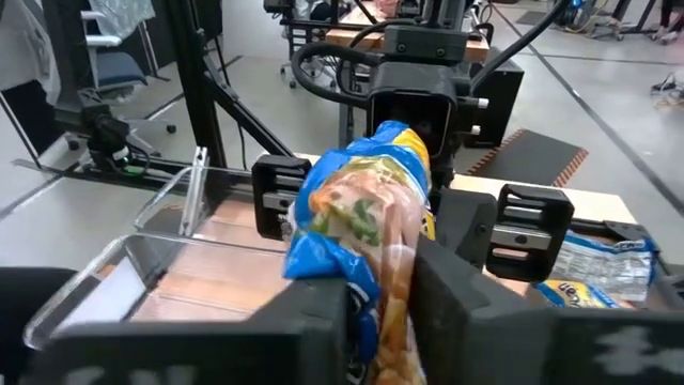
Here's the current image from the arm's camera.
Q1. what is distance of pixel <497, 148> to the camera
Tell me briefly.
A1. 250.7 cm from the camera.

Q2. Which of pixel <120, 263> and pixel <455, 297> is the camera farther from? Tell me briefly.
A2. I'd go with pixel <120, 263>.

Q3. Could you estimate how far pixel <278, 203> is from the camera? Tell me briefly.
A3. Looks like 22.1 cm.

